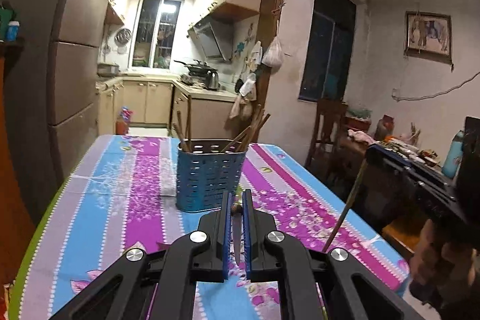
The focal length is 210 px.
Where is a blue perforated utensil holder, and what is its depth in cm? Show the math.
Location: (205, 172)
Edges: (176, 176), (240, 176)
Size in pixels = 240 - 176 = 64 px
Physical size ≈ 13.5 cm
Distance from the camera = focal length × physical size / size in pixels = 210 × 13.5 / 64 = 44.3 cm
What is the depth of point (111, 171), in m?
0.497
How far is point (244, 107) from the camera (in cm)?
175.7
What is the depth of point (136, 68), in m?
3.133
